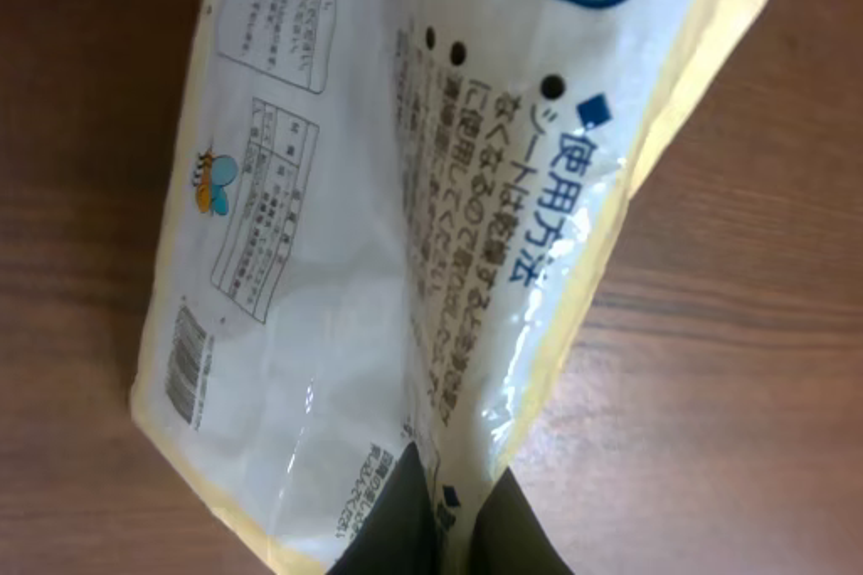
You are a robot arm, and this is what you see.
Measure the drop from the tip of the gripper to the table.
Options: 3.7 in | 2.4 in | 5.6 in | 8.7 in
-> 3.7 in
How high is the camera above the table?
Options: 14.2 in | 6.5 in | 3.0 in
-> 6.5 in
